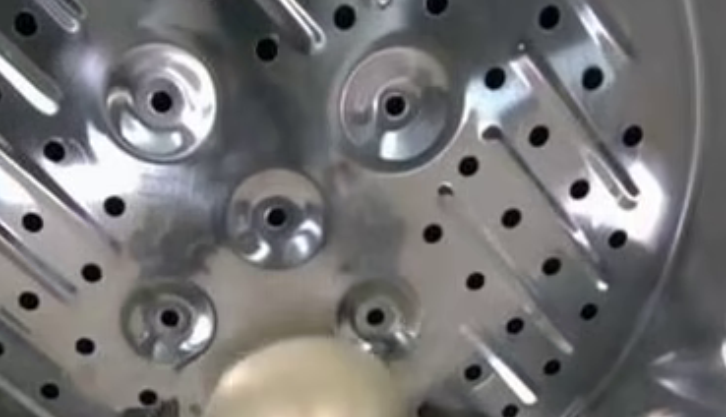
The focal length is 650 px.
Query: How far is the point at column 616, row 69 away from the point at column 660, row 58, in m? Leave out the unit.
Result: 0.013
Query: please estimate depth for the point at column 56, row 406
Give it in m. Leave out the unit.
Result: 0.216
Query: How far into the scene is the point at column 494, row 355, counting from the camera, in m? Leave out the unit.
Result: 0.241
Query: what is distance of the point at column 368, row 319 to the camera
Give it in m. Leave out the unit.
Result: 0.230
